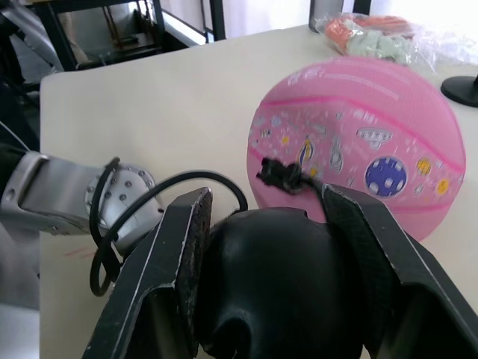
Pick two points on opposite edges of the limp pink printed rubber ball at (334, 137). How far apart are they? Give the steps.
Real size: about 17.3 cm
Opposite edges: (252, 122), (465, 162)
Size in pixels = sqrt((465 - 252)^2 + (162 - 122)^2) = 217 px
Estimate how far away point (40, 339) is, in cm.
24.4
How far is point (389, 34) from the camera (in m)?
0.581
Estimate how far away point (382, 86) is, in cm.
20.3
